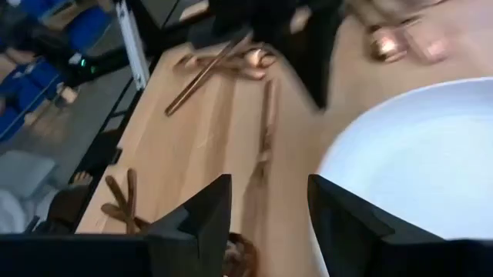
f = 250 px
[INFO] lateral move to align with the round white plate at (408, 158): 10.6 cm to the right.
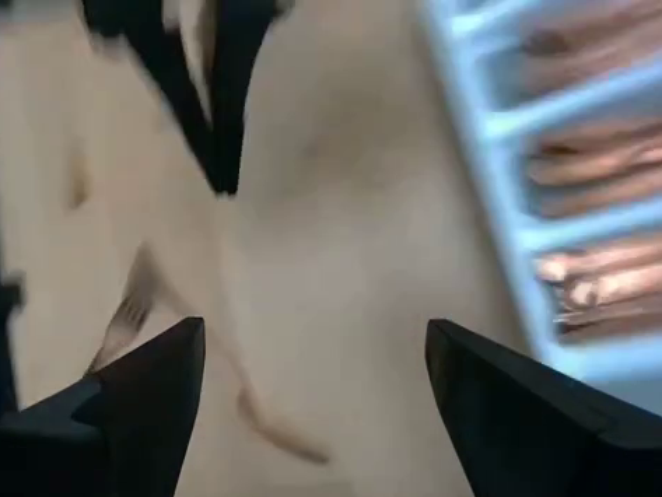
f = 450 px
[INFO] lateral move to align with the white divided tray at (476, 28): 9.5 cm to the right.
